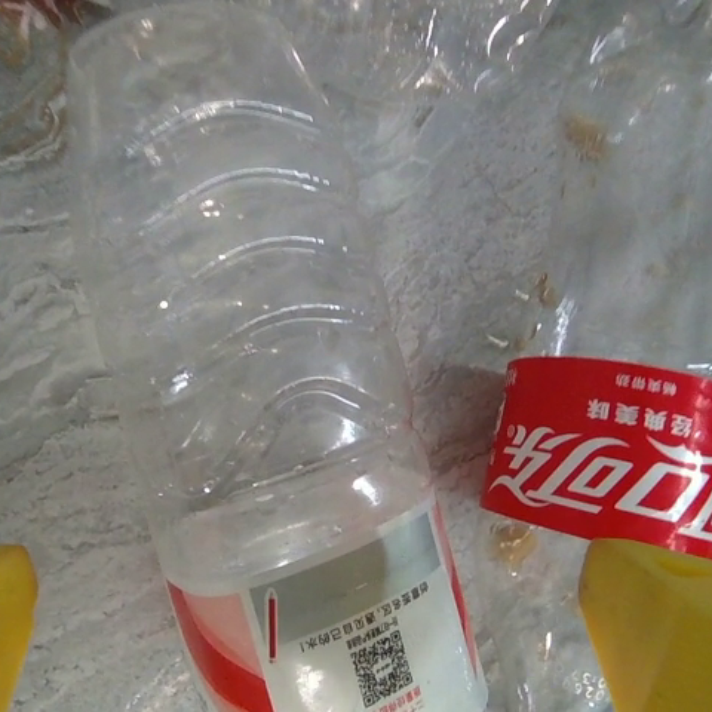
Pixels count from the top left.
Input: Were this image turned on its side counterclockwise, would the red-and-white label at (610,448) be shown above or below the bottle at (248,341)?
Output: above
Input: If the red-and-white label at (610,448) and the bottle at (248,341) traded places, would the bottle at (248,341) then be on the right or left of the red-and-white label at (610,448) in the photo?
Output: right
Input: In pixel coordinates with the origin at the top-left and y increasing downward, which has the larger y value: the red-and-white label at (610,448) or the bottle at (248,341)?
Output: the red-and-white label
